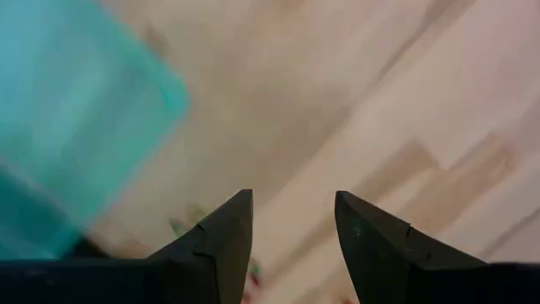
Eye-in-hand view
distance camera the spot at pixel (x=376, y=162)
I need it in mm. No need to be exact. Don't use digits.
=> two hundred forty-one millimetres
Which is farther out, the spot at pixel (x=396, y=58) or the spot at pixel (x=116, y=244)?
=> the spot at pixel (x=116, y=244)
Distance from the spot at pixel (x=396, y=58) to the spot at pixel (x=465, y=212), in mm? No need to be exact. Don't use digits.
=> one hundred fifty-three millimetres
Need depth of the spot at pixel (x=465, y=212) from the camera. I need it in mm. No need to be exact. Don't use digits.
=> two hundred fifty millimetres
